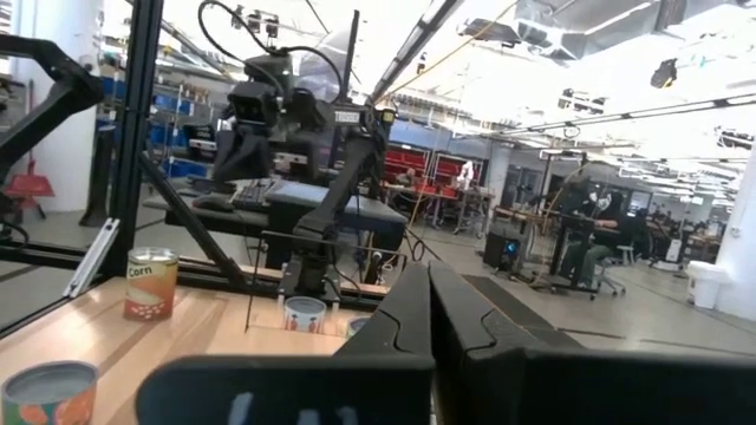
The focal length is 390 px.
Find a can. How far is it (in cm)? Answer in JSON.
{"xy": [154, 261], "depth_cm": 56.4}
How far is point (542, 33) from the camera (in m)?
3.797
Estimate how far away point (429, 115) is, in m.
5.123
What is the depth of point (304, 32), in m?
4.778
